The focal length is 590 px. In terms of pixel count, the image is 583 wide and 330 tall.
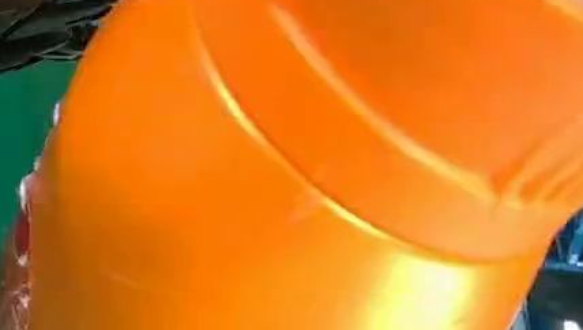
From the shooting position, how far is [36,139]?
411 mm

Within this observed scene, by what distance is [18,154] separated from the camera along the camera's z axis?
390 mm

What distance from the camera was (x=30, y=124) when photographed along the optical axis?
40.3 cm

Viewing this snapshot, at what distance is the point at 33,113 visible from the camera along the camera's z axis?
1.326ft

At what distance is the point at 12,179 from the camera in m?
0.385

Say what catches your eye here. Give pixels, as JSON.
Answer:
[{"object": "bottle", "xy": [285, 186]}]
